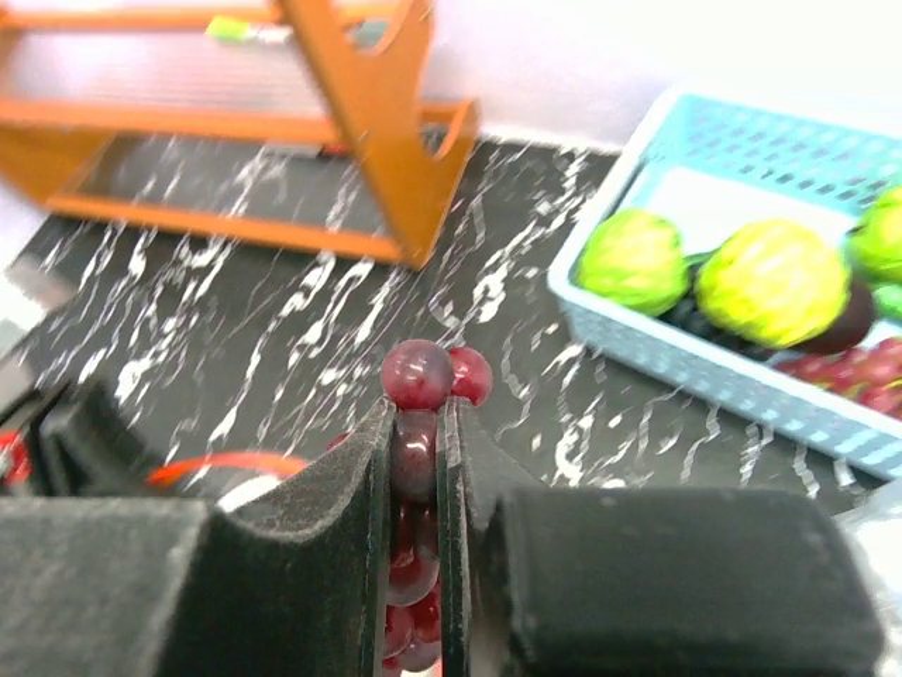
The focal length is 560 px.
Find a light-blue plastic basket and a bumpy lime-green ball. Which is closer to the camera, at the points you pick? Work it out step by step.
Light-blue plastic basket: pixel (825, 162), depth ≈ 40.6 cm
Bumpy lime-green ball: pixel (630, 261), depth ≈ 34.3 cm
Compare the depths: 34.3 < 40.6
Closer: bumpy lime-green ball
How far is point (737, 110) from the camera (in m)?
0.414
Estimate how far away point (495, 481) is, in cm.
8.5
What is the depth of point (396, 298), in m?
0.495
